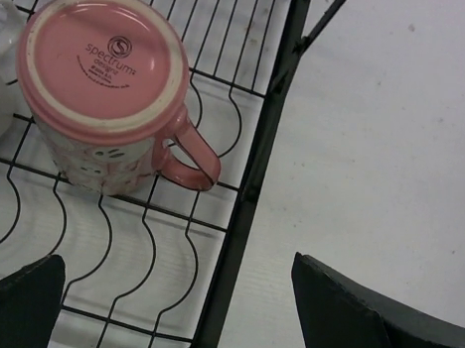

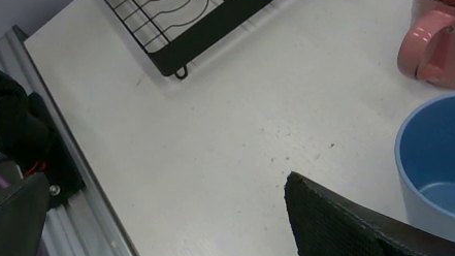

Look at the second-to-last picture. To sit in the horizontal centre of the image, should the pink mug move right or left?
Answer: right
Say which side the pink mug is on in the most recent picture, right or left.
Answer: right
